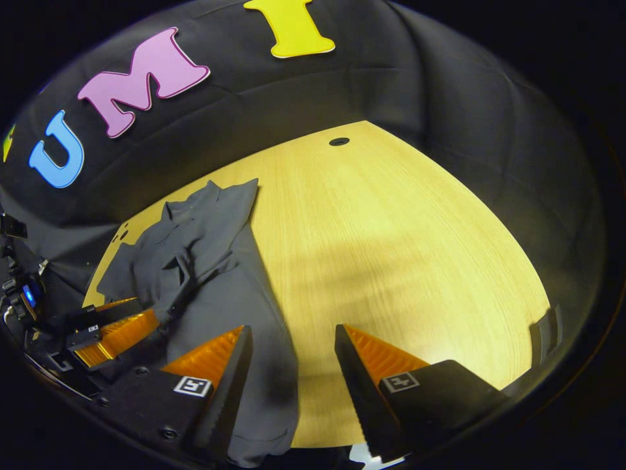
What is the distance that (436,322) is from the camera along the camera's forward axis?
16.3 centimetres

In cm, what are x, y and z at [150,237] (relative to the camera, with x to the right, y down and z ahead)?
(-43.7, 0.6, 44.1)

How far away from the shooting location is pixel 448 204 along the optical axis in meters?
0.254

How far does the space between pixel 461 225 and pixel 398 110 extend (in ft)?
1.734

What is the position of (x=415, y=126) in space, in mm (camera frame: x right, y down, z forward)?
(356, -407, 549)

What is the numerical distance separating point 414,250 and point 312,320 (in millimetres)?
146

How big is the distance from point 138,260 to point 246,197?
0.949ft

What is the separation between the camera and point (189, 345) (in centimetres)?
20.2

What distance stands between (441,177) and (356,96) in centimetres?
40.9

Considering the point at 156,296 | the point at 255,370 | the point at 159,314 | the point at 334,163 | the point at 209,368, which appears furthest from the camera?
the point at 334,163

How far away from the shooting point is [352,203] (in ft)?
1.029

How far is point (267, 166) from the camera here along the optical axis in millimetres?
503

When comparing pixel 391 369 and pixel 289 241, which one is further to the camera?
pixel 289 241

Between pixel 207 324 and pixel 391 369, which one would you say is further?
pixel 207 324

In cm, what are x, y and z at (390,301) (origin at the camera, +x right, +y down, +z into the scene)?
(8.2, 7.5, 19.5)

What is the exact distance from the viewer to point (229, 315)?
229 millimetres

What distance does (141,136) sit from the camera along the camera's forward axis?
1.249 ft

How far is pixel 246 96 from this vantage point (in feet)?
1.344

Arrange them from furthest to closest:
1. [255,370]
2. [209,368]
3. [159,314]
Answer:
[159,314] > [255,370] > [209,368]

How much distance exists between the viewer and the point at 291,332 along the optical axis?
0.200 meters

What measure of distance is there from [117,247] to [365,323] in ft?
2.855

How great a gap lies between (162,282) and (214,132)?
47.9cm

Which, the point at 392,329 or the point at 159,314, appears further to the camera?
the point at 159,314
